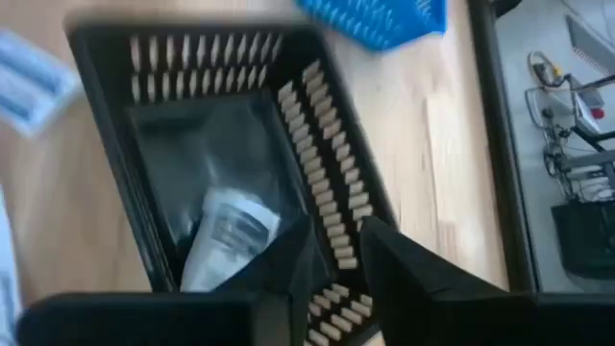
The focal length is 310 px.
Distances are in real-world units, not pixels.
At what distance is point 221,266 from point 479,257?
23.5 cm

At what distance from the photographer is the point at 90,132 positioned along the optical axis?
148mm

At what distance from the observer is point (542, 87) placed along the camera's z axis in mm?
2813

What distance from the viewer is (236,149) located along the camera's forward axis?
182 mm

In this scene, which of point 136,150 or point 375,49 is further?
point 375,49

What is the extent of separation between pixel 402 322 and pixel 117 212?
0.442 feet

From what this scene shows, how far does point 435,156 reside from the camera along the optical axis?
28.1cm

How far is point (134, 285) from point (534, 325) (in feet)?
0.508

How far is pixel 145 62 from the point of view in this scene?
134mm

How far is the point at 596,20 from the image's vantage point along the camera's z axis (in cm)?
401.4

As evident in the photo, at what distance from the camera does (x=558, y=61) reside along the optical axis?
3.146 metres

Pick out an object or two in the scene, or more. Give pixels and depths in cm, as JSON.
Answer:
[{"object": "single white packet", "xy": [226, 231], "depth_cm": 16.4}]

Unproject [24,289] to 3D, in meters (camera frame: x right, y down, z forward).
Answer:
(-0.114, 0.047, 0.124)

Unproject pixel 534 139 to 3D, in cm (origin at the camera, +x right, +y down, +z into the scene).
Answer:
(184.3, -27.3, 251.5)

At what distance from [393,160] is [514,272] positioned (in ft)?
0.557

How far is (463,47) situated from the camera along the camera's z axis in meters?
0.354

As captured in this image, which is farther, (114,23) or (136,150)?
(136,150)

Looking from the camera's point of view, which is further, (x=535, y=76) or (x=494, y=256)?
(x=535, y=76)
